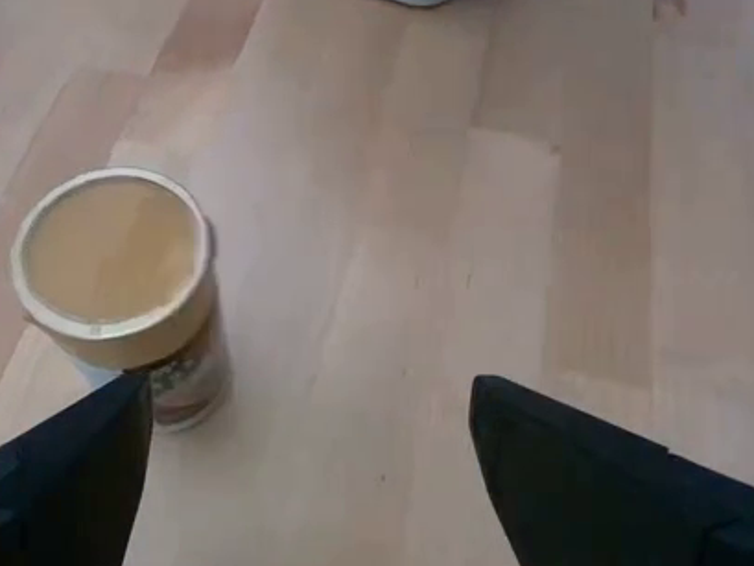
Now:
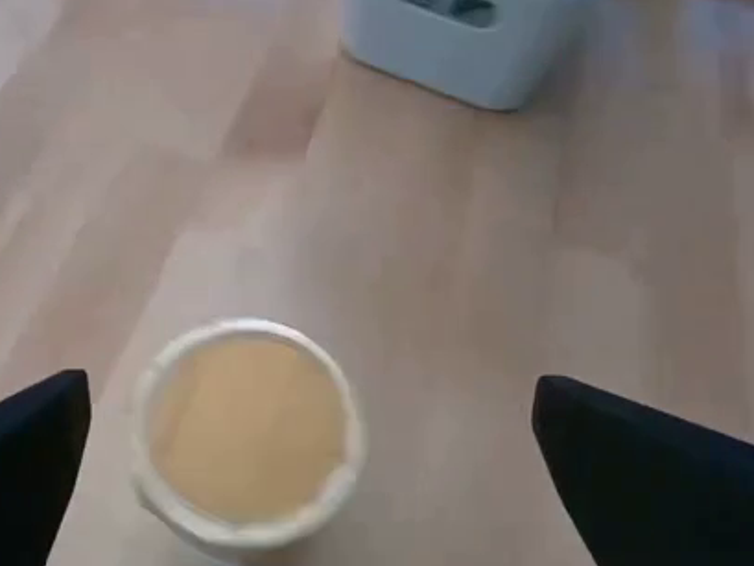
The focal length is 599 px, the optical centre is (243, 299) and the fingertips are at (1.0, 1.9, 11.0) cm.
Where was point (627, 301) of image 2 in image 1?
[538, 180]
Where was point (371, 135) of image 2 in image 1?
[302, 39]
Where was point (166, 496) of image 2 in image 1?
[39, 306]
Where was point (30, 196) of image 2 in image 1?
out of view
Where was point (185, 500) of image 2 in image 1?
[51, 306]
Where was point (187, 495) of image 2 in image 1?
[58, 305]
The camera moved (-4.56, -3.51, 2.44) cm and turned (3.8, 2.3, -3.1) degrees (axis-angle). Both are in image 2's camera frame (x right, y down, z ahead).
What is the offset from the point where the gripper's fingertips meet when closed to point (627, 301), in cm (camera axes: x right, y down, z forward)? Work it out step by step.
Match in image 1: (538, 180)
Lens distortion: small
With the camera's turn undone = (538, 180) rotated by (-3.8, -2.3, 3.1) degrees = (511, 238)
Parallax in x = 511 - 627 = -116 px
Pixels from centre = 511 - 243 = 268 px
Depth = (focal length × move right - pixels from centre × move ahead) / parallax = (599 × (-4.56) - 268 × 2.44) / (-116) = (-2731.44 - 653.92) / (-116) = -3385.36 / (-116) = 29.2 cm
Right of the camera ≈ 19.0 cm
Down from the camera ≈ 0.1 cm
From the fingertips = (right, down, depth) - fingertips = (19.0, 0.1, 29.2) - (1.0, 1.9, 11.0) = (18.0, -1.8, 18.2) cm
Between the fingers? no
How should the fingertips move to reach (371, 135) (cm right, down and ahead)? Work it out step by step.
Match in image 1: (302, 39)
Lens distortion: small
With the camera's turn undone = (302, 39) rotated by (-3.8, -2.3, 3.1) degrees = (289, 89)
Parallax in x = 289 - 371 = -82 px
Pixels from centre = 289 - 243 = 46 px
Depth = (focal length × move right - pixels from centre × move ahead) / parallax = (599 × (-4.56) - 46 × 2.44) / (-82) = (-2731.44 - 112.24) / (-82) = -2843.68 / (-82) = 34.7 cm
Right of the camera = (x - centre x) × depth / focal length = (371 - 243) × 34.7 / 599 = 7.4 cm
Down from the camera = (y - centre y) × depth / focal length = (135 - 299) × 34.7 / 599 = -9.5 cm
From the fingertips = (right, down, depth) - fingertips = (7.4, -9.5, 34.7) - (1.0, 1.9, 11.0) = (6.4, -11.4, 23.7) cm
Between the fingers? no
